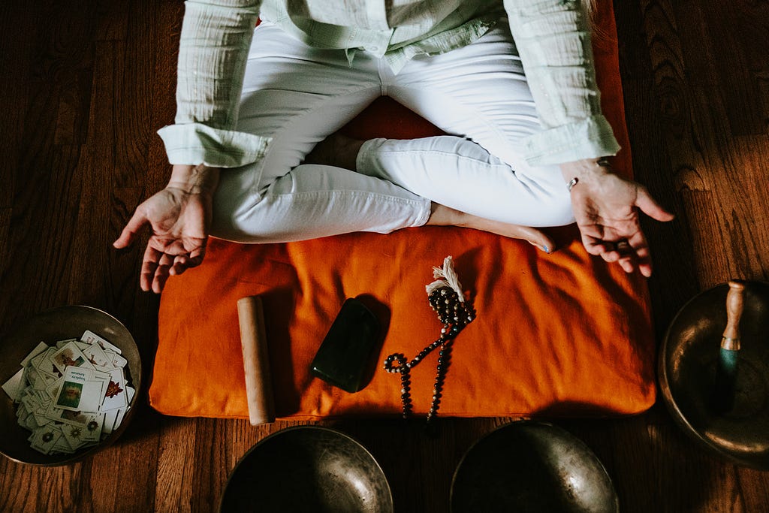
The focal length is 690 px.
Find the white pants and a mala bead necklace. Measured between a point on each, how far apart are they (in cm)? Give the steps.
White pants: at (384, 165), depth ≈ 96.0 cm
Mala bead necklace: at (450, 328), depth ≈ 94.4 cm
Offset in the image plane ≈ 24.4 cm
Depth offset = 96.0 - 94.4 = 1.6 cm
Total distance = √(offset in the image plane² + depth offset²) = √(24.4² + 1.6²) = 24.5 cm
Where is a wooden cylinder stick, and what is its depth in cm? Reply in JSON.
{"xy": [256, 360], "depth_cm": 92.2}
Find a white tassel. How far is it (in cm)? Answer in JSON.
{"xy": [446, 279], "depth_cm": 96.4}
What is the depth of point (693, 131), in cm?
115.5
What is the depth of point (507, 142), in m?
0.909
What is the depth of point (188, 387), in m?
0.948
